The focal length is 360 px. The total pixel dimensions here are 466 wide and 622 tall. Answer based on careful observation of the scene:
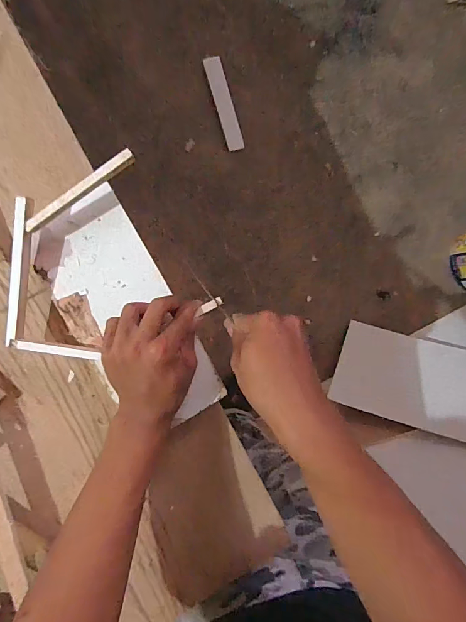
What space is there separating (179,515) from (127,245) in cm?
33.2

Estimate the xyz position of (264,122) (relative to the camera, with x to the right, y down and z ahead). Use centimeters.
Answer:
(10.7, -63.7, 122.6)

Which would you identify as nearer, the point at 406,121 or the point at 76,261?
the point at 76,261

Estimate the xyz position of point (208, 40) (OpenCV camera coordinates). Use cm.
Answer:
(-8.1, -90.5, 121.6)

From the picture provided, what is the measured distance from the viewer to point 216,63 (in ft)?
3.780

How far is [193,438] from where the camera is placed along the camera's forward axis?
457 millimetres

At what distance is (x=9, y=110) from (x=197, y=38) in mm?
1061

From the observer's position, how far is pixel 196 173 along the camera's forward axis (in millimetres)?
1187

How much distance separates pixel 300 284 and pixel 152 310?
980 mm

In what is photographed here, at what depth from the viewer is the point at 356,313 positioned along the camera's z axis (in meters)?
1.308

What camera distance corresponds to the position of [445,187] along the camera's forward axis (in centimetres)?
129.5

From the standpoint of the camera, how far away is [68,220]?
0.407 metres

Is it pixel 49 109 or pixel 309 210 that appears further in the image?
pixel 309 210

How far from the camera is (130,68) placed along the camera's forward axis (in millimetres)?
1168

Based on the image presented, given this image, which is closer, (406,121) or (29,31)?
(29,31)

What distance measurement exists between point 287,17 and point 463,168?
0.794 meters

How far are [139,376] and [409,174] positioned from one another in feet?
4.298

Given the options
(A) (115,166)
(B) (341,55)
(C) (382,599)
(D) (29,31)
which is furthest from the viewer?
(B) (341,55)

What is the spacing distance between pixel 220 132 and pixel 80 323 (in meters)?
0.995

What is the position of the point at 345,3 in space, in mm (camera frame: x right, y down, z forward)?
(387, -1063, 1257)

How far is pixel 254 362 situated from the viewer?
0.329 meters

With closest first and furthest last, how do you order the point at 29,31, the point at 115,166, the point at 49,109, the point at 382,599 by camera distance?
the point at 382,599, the point at 115,166, the point at 49,109, the point at 29,31

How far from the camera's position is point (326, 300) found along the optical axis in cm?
131.8
